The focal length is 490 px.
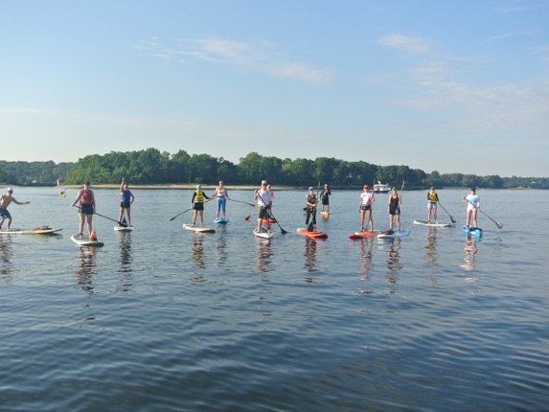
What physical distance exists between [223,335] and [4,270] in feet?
30.4

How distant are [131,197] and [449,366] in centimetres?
2285

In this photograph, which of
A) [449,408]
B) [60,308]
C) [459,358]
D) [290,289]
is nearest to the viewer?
[449,408]

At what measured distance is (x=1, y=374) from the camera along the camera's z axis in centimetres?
678

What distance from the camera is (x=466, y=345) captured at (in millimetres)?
8343

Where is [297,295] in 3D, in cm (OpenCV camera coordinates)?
(55, 214, 1169)

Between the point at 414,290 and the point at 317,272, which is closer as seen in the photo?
the point at 414,290

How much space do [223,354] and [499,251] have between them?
54.5ft

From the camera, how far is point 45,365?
7.08 metres

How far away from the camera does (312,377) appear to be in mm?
6863

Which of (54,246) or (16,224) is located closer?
(54,246)

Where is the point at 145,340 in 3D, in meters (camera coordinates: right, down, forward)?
(-2.19, 2.28, 8.23)

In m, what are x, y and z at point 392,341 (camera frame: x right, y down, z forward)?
(2.02, 2.33, 8.42)

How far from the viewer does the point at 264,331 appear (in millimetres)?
8810

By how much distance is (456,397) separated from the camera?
6.37 meters

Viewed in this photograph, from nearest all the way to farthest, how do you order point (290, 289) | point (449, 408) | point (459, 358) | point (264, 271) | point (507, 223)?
point (449, 408) → point (459, 358) → point (290, 289) → point (264, 271) → point (507, 223)

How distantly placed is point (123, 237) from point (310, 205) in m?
9.87

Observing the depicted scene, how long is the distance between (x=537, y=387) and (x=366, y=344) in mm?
2537

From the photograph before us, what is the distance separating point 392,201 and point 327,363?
60.5ft

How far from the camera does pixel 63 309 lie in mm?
10068

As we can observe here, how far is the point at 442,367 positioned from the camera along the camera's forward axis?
7.34 meters

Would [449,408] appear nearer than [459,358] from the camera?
Yes

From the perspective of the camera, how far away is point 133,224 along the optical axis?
31.1 metres
